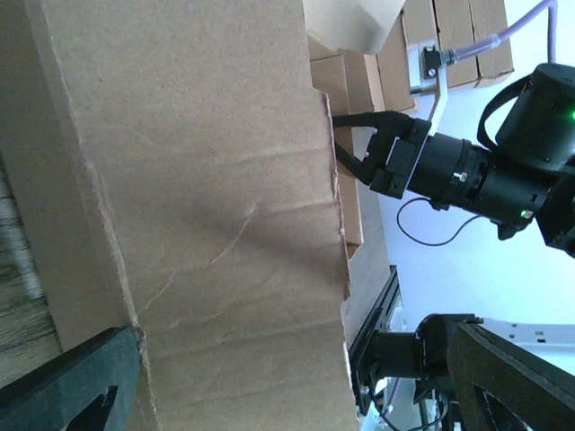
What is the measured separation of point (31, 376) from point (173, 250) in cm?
4.5

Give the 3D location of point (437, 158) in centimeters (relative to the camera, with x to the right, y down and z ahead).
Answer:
(12.1, -5.0, 28.8)

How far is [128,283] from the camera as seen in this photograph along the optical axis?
0.332 feet

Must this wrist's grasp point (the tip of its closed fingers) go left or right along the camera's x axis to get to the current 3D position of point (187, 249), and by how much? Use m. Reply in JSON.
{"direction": "left", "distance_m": 0.031}

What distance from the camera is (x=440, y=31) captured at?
0.599 meters

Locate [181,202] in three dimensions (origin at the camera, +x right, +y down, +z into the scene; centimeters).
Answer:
(-3.1, -0.5, 10.1)

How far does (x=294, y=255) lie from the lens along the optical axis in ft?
0.355

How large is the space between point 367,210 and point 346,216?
0.310m

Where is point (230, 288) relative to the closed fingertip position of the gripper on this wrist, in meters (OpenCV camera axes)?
(-0.019, -0.014, 0.011)

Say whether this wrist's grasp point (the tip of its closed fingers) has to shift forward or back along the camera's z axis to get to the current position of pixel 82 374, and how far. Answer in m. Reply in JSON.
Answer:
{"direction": "back", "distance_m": 0.024}

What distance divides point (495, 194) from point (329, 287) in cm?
23.5

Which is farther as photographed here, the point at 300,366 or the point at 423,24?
the point at 423,24

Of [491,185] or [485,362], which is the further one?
[491,185]

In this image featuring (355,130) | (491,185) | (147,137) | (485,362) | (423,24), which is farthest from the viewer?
(423,24)

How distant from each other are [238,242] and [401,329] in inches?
29.33

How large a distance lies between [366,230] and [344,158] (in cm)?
31.8

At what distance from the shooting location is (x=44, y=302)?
0.453 ft

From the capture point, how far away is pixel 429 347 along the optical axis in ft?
1.528

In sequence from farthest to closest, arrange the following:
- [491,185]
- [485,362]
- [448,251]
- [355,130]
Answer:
[448,251] > [355,130] > [491,185] > [485,362]

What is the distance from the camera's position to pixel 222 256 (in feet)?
0.344

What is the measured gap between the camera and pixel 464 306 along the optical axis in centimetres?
77.0

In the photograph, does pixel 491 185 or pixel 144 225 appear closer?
pixel 144 225

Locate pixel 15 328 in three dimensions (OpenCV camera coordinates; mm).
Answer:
(-101, 40, 128)

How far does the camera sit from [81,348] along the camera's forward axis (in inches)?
3.01

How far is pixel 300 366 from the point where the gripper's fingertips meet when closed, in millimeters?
21

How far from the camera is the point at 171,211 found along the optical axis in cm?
10.1

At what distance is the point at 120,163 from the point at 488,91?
76.2cm
